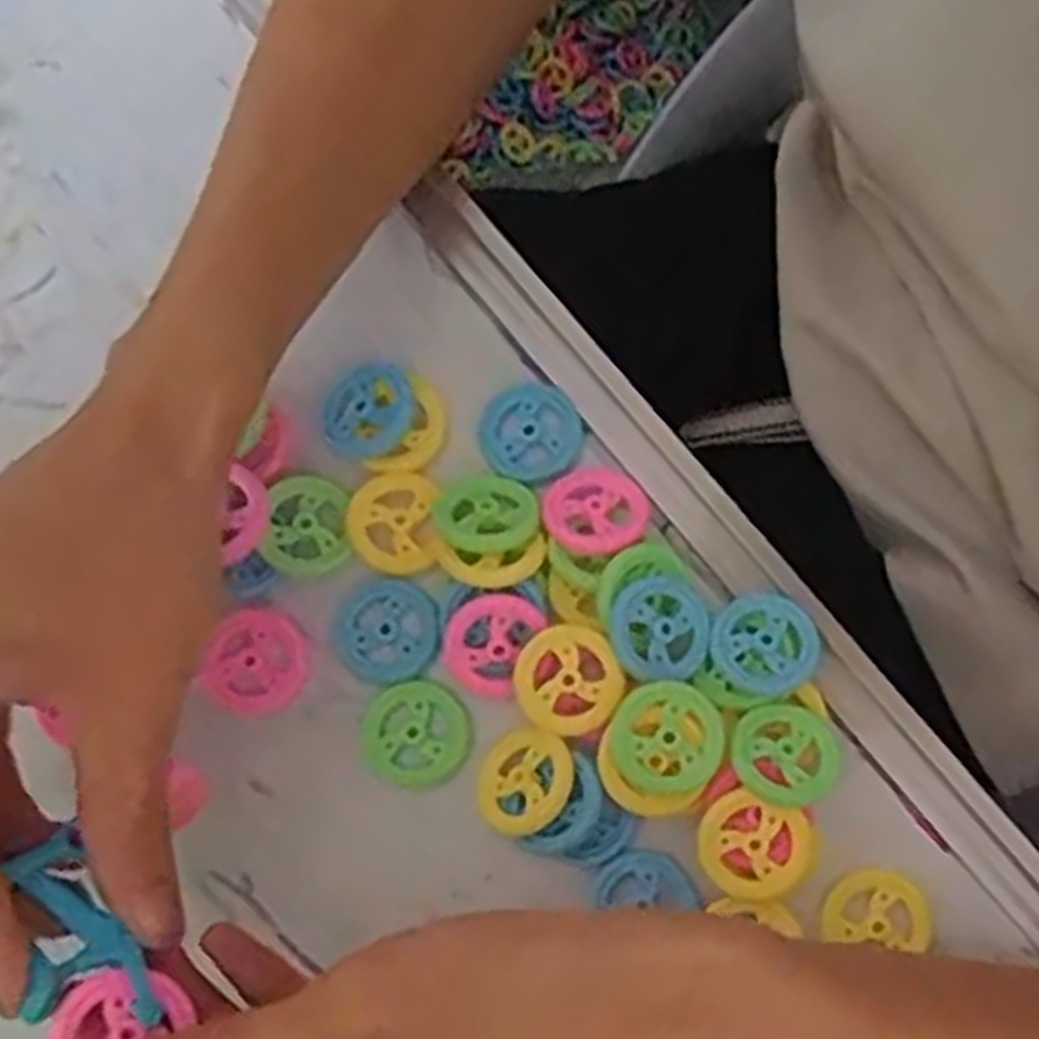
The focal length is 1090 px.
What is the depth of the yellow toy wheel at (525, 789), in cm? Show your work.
Endpoints: (525, 726), (525, 837)
Physical size ≈ 3.0 cm
Size in the image = 837 − 726 = 111 px
Depth = focal length × physical size / size in the image = 1090 × 3.0 / 111 = 29.5 cm
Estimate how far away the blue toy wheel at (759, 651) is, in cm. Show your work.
Endpoints: (709, 644), (822, 644)
Physical size ≈ 3.1 cm
Size in the image = 822 − 709 = 113 px
Depth = focal length × physical size / size in the image = 1090 × 3.1 / 113 = 29.9 cm
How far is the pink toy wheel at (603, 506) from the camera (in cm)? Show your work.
Endpoints: (541, 510), (651, 510)
Physical size ≈ 3.2 cm
Size in the image = 651 − 541 = 110 px
Depth = focal length × physical size / size in the image = 1090 × 3.2 / 110 = 31.7 cm
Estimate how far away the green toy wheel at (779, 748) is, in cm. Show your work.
Endpoints: (730, 754), (843, 754)
Physical size ≈ 3.1 cm
Size in the image = 843 − 730 = 113 px
Depth = focal length × physical size / size in the image = 1090 × 3.1 / 113 = 29.9 cm
